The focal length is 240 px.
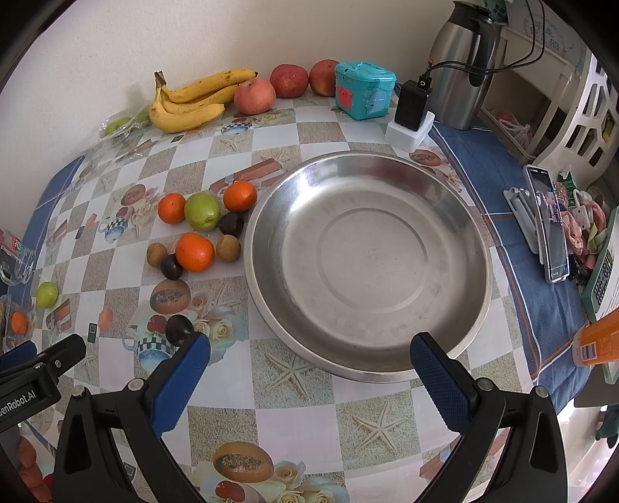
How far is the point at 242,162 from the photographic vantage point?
285mm

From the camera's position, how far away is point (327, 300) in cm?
20.6

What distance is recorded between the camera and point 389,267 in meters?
0.22

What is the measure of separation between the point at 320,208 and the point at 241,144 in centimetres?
16.6

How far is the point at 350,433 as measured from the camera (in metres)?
0.15

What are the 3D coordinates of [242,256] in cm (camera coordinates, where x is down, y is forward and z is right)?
(-0.9, 22.9, -6.5)

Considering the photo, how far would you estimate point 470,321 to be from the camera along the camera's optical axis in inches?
6.43

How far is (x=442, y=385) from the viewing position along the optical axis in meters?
0.07

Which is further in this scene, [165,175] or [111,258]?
[165,175]

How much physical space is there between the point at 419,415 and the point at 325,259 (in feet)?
0.55

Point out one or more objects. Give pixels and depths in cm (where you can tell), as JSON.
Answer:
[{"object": "green fruit", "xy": [201, 212], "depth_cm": 21.7}, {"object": "phone", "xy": [548, 223]}, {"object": "big steel plate", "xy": [467, 219], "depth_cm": 20.6}, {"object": "teal box", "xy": [364, 95], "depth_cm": 27.8}]

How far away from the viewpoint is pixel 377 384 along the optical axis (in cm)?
17.3

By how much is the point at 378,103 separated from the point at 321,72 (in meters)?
0.13

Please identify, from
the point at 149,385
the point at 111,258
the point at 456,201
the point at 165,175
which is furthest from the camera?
the point at 165,175

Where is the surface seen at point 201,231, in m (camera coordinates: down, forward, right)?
(-0.038, 0.242, -0.118)

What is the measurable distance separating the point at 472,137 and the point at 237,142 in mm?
418

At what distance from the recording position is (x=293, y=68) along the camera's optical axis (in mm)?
322

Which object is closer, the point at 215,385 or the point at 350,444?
the point at 350,444
